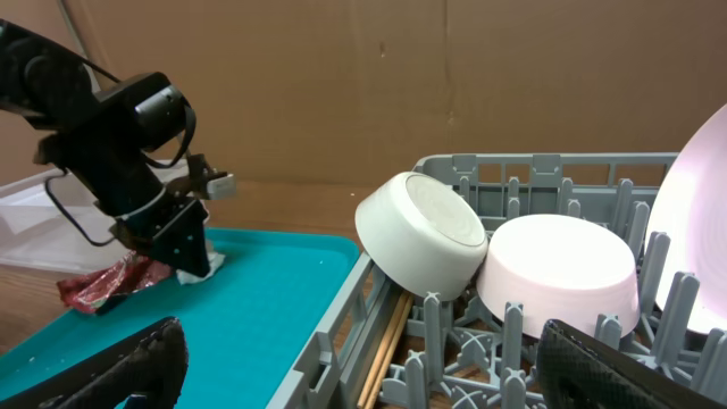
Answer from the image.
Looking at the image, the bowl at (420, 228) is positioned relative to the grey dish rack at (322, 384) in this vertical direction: up.
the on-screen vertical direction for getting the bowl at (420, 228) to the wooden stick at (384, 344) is down
